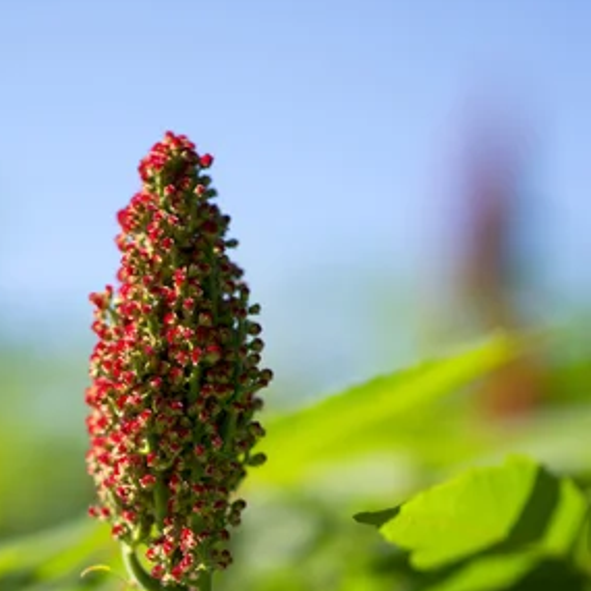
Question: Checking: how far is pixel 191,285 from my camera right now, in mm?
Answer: 746 mm

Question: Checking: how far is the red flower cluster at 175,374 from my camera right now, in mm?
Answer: 746 mm

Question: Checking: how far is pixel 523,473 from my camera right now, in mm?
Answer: 778 mm

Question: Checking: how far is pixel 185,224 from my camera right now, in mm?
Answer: 758 mm

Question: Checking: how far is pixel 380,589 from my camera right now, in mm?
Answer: 820 mm

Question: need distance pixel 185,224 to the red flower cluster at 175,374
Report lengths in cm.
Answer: 5.2 cm

